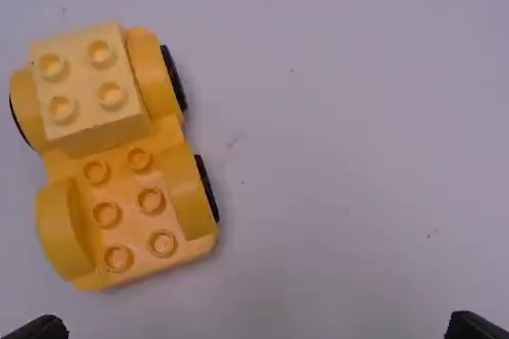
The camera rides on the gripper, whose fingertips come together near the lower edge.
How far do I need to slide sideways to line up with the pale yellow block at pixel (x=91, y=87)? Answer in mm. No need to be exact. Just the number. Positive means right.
-55

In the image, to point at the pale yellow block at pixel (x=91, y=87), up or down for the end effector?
up

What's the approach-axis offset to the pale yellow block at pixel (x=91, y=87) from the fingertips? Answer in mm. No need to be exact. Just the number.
62

